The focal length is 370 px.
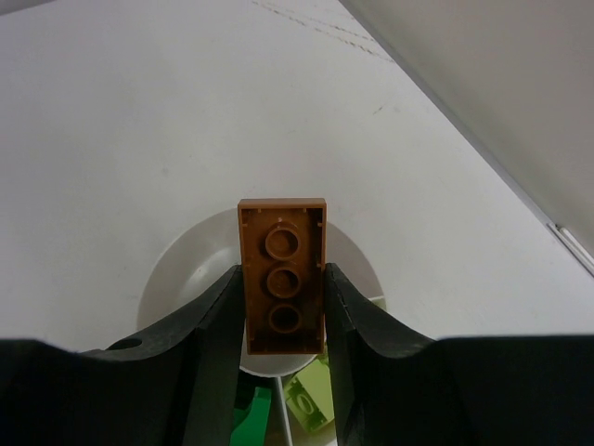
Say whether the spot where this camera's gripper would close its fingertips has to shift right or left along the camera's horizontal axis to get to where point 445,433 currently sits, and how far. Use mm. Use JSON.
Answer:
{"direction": "right", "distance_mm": 20}

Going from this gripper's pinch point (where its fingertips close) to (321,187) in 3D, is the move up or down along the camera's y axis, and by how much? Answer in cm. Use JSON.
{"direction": "up", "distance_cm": 5.6}

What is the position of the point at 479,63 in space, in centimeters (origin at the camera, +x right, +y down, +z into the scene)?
(19.0, -17.1, 38.3)

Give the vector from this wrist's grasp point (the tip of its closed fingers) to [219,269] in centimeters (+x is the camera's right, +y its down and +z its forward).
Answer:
(-6.0, 1.7, 15.1)

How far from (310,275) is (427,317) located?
0.226 meters

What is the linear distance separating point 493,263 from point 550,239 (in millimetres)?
79

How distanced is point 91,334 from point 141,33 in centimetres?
31.3

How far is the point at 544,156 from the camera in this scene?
381mm

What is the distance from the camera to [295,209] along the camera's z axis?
0.130 meters

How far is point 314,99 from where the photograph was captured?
0.396 m

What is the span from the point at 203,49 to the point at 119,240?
22.8cm

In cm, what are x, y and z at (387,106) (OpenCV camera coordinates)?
(9.9, -13.3, 40.8)

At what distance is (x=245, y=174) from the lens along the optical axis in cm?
35.0

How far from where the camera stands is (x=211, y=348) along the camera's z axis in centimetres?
8.7

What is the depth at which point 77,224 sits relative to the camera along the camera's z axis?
308 millimetres

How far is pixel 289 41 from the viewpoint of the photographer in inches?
16.60

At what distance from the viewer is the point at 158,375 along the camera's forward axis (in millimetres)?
56

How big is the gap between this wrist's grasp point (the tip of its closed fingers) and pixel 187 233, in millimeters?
102

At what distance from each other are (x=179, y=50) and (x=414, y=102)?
0.266 meters

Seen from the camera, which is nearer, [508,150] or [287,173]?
[287,173]

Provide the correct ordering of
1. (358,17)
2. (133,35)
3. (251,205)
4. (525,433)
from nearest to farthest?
1. (525,433)
2. (251,205)
3. (133,35)
4. (358,17)

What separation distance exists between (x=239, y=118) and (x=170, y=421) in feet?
1.123

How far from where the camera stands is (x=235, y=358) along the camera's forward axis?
4.59 inches

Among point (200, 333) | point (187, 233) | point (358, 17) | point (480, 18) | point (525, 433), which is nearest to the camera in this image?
point (525, 433)

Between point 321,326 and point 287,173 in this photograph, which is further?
point 287,173

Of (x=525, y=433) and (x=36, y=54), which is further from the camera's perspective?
(x=36, y=54)

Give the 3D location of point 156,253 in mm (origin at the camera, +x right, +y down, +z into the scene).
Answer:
(-121, 23, 310)
